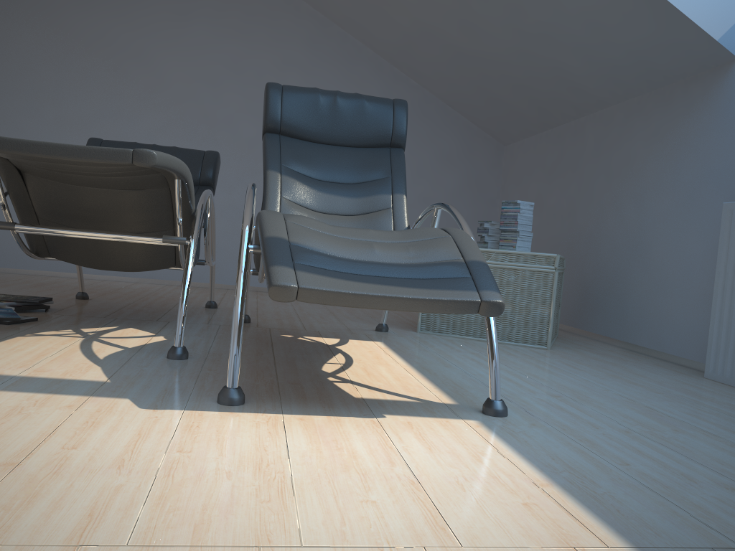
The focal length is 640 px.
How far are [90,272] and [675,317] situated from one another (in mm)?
4399

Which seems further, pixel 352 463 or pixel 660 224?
pixel 660 224

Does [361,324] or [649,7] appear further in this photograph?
[361,324]

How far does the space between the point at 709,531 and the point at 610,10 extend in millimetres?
2837

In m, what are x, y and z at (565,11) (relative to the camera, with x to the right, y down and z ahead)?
(1.08, -1.44, 3.47)

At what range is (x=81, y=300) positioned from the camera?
3749 mm

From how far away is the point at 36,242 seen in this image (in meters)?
2.73

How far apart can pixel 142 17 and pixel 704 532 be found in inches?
215

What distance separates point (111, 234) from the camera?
8.03ft

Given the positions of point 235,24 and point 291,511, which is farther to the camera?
point 235,24

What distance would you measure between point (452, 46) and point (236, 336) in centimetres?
354

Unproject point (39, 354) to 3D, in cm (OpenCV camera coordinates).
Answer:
(-110, 27, 214)

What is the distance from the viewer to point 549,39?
3.81m

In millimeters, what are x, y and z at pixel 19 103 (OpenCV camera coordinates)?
(-2813, -1388, 5138)

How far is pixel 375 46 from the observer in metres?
5.48

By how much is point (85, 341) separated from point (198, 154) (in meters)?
1.56

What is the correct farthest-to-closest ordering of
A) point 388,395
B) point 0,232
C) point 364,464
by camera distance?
point 0,232
point 388,395
point 364,464

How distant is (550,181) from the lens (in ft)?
16.0

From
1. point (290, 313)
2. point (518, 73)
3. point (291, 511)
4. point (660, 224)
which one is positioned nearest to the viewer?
point (291, 511)

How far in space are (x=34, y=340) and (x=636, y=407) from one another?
7.14 ft

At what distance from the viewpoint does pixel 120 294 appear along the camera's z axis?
14.1 ft

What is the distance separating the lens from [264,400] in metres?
1.79

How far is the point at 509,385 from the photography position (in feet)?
7.61
